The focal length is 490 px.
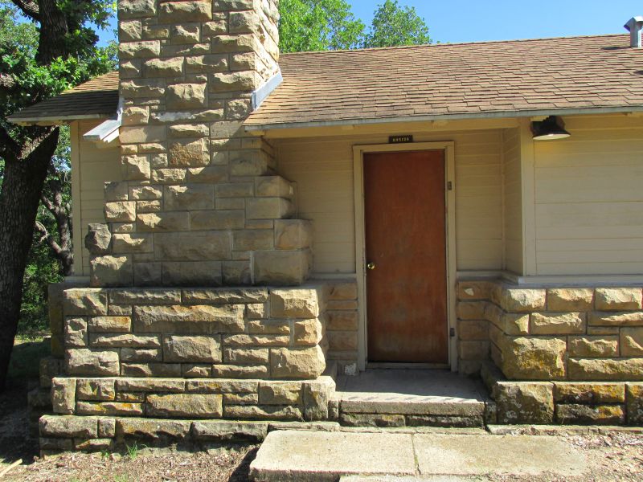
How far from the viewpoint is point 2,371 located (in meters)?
6.57

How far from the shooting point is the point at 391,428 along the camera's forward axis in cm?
449

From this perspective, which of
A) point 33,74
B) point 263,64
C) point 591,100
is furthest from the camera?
point 33,74

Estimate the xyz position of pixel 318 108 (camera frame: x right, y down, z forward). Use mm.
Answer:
(-27, -1275, 4734)

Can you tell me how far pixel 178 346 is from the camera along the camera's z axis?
4.63 meters

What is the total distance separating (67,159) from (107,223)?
455 inches

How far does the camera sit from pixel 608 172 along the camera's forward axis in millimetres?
4543

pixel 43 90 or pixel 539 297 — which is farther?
pixel 43 90

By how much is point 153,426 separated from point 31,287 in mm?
12307

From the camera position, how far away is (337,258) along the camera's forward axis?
5406mm

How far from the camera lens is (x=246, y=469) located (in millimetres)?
4250

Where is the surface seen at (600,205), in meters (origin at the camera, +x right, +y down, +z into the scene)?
(2.57, -0.33, 4.54)

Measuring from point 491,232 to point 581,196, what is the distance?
3.12 ft

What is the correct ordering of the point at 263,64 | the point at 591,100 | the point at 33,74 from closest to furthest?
the point at 591,100
the point at 263,64
the point at 33,74

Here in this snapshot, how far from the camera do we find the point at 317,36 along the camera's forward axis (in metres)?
21.0

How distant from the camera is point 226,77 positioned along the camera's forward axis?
474 cm

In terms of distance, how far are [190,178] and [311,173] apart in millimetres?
1339

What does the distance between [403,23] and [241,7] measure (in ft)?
85.3

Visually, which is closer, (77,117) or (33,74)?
(77,117)

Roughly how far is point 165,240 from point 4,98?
3.61 meters

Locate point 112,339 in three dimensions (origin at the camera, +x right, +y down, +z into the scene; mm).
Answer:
(-1999, 944, 4734)

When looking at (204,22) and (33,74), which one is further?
(33,74)

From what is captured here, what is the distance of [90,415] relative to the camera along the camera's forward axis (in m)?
4.72
